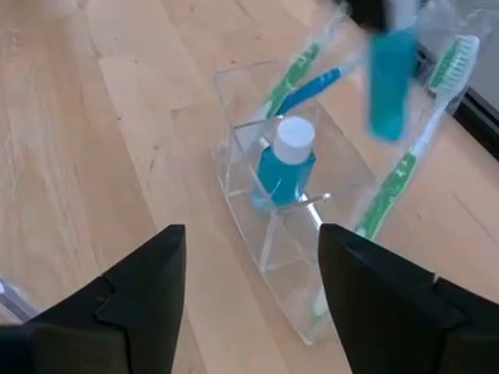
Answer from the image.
fingertips to the white cap seen at (294,133) along approach axis ... 6.3 inches.
the white cap seen at (294,133) sideways distance from gripper ... 1.6 inches to the right.
